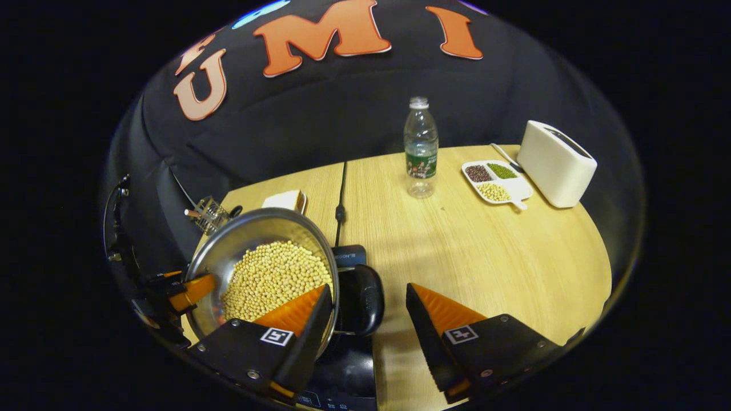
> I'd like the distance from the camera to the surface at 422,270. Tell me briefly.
It's about 23.9 cm away.
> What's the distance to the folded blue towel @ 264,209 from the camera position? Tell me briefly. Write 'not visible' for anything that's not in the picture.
not visible
